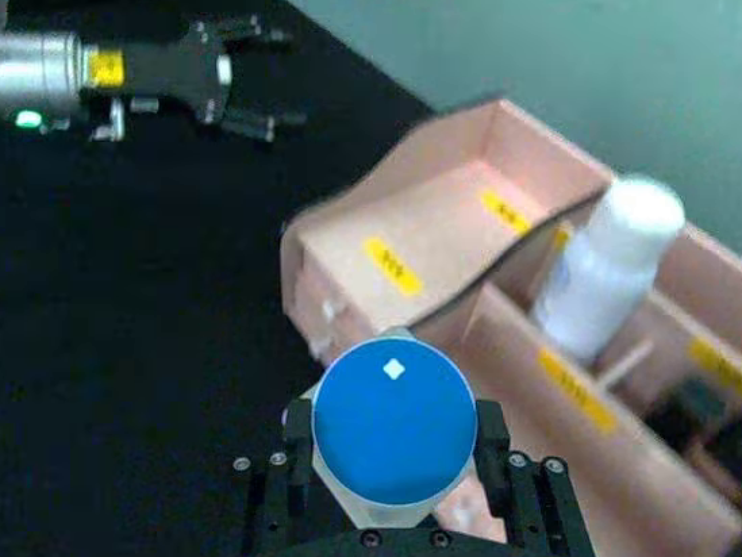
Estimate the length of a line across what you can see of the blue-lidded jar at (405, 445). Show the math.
Real size ≈ 4.8 cm
Edges: (340, 356), (442, 495)
Size in the image = sqrt((442 - 340)^2 + (495 - 356)^2) = 172 px
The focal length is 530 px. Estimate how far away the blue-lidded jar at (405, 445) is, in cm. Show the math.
Distance from the camera = focal length * real size / size in the image = 530 * 4.8 / 172 = 14.8 cm
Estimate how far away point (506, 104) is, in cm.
39.2
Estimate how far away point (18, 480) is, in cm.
30.5
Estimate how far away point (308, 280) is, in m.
0.365
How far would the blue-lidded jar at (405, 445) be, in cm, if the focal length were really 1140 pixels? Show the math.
Distance from the camera = focal length * real size / size in the image = 1140 * 4.8 / 172 = 31.8 cm
